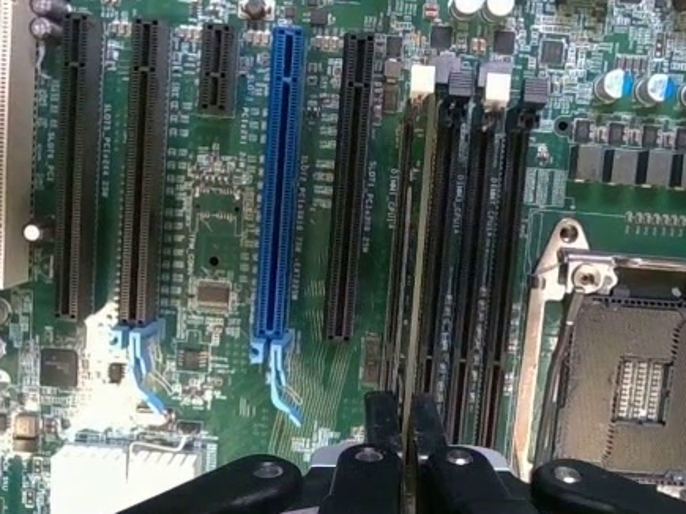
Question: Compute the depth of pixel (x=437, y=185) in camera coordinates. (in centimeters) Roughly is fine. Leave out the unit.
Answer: 18

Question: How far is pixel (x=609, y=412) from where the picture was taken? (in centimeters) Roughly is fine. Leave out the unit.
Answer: 19

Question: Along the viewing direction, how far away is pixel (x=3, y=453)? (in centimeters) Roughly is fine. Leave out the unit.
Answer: 20

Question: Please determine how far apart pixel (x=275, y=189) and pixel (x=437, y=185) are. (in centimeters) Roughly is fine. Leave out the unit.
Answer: 5

